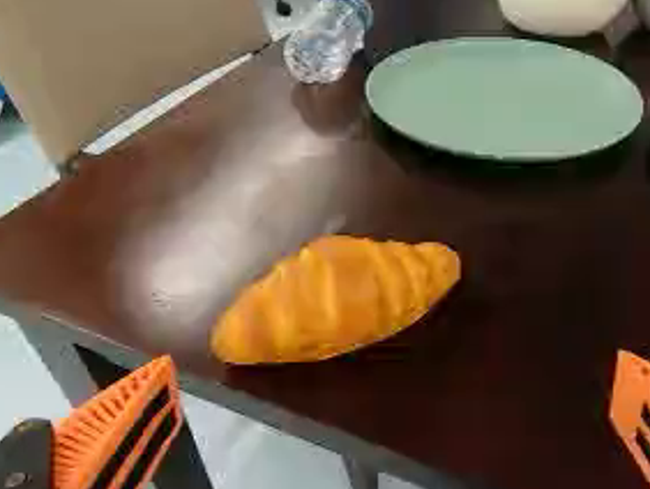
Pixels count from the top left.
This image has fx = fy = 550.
[INFO] the dark table located at (535,305) depth (from camera): 31.9cm
[INFO] depth order the spot at pixel (95,35) vs the spot at pixel (132,381) - farther: The spot at pixel (95,35)
[INFO] sensor-to-spot at pixel (351,409) distance: 27.7cm
[INFO] farther from viewpoint the spot at pixel (554,328) vs the spot at pixel (10,14): The spot at pixel (10,14)
[INFO] the spot at pixel (618,277) camera range: 33.1cm
[INFO] distance from camera to the spot at pixel (185,317): 33.5cm
